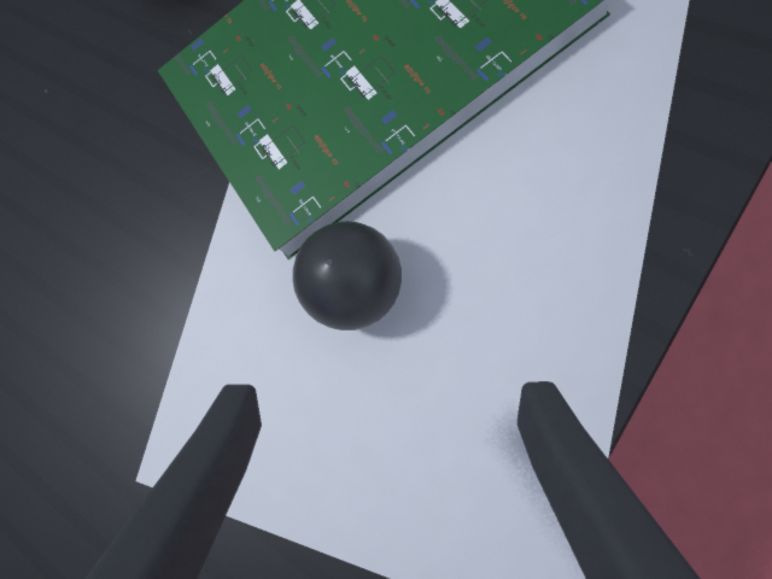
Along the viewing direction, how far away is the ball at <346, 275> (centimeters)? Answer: 22.1
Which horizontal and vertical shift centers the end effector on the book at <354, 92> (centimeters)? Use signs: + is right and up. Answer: (-2.0, 7.1)
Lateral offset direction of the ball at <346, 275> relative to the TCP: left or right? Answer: left
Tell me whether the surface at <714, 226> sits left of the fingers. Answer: No.
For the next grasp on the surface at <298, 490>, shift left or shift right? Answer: left
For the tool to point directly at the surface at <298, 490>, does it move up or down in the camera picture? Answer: down
